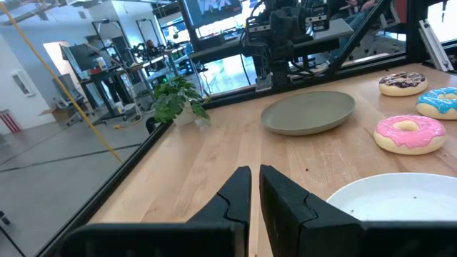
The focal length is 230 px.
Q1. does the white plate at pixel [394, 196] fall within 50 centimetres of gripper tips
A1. Yes

